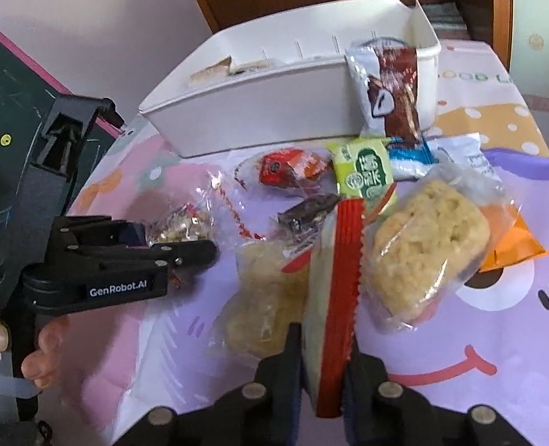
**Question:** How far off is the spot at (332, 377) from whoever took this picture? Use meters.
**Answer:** About 0.09 meters.

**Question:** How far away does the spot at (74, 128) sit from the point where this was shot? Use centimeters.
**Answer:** About 12 centimeters.

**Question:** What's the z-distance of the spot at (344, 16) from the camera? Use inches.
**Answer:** About 14 inches.

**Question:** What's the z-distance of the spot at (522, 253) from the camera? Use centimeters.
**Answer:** About 14 centimeters.

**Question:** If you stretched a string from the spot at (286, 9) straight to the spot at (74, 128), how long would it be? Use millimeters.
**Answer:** About 1514 millimeters.

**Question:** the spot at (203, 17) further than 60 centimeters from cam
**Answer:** Yes.

